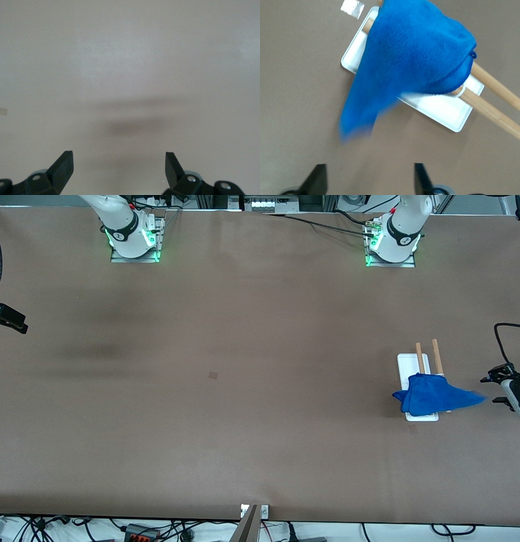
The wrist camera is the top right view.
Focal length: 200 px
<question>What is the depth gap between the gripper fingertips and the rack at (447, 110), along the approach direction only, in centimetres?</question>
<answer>18.9 centimetres</answer>
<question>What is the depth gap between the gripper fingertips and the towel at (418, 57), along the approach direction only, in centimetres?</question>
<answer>2.7 centimetres</answer>
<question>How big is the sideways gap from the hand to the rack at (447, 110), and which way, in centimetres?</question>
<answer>right: 12.1 centimetres</answer>
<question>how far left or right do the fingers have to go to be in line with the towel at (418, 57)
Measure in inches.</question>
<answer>right: 1.7 inches</answer>
